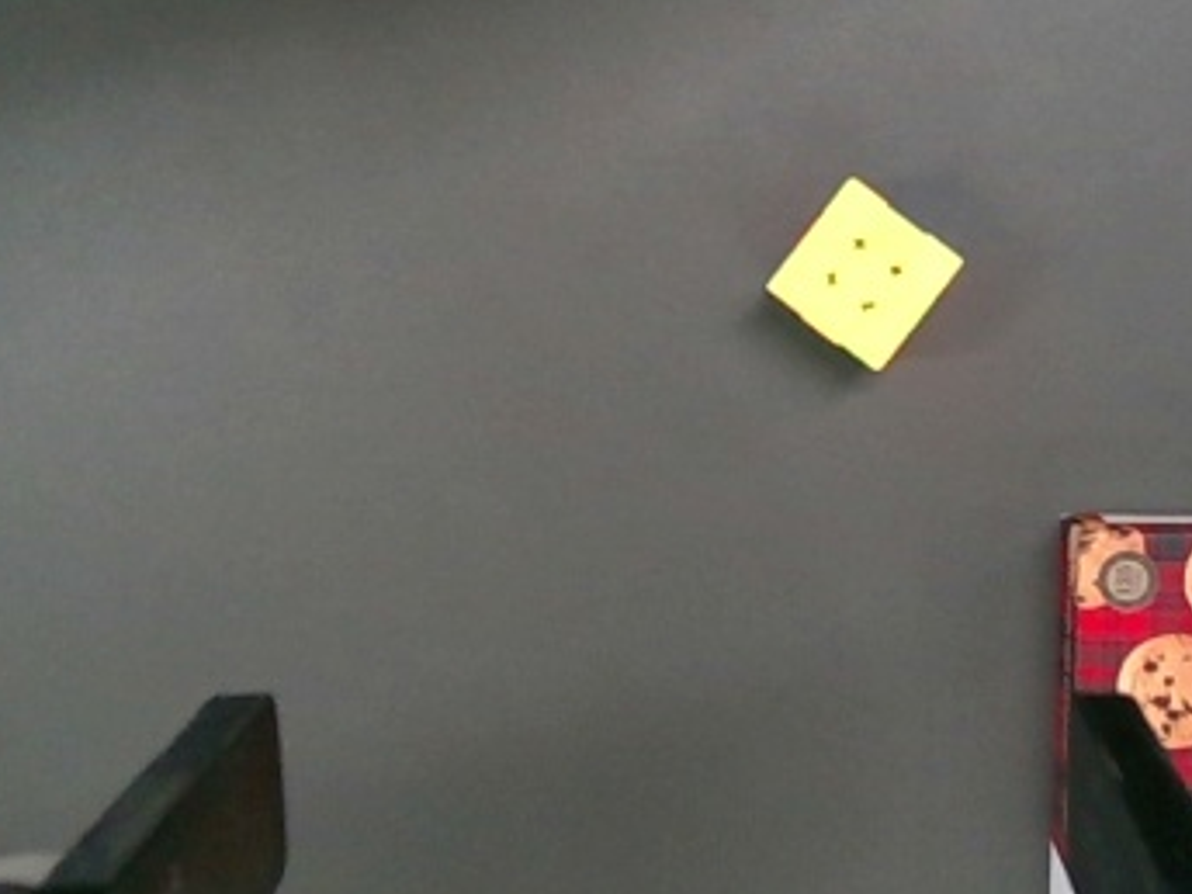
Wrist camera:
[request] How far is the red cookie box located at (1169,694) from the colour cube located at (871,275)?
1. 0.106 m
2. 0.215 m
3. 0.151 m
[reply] 2. 0.215 m
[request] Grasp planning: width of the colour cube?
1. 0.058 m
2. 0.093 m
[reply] 1. 0.058 m
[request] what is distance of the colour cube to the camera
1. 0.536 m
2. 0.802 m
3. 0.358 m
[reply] 1. 0.536 m
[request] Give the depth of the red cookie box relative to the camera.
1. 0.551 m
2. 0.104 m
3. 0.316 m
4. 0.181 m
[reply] 1. 0.551 m
